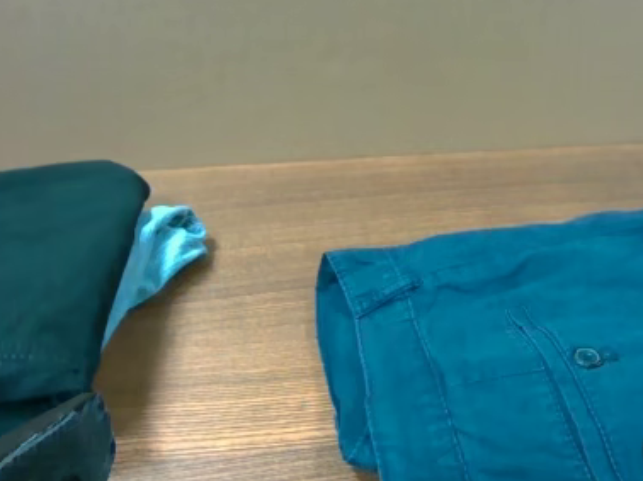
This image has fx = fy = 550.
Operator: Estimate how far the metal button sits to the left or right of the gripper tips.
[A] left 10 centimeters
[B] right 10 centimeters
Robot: [B]
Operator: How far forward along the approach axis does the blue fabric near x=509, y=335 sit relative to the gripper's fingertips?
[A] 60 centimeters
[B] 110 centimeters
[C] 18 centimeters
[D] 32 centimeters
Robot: [C]
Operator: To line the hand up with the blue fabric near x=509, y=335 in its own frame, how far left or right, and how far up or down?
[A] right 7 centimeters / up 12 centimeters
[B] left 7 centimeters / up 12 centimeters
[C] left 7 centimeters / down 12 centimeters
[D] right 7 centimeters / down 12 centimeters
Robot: [D]
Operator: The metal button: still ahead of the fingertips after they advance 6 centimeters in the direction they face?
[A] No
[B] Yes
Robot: [B]
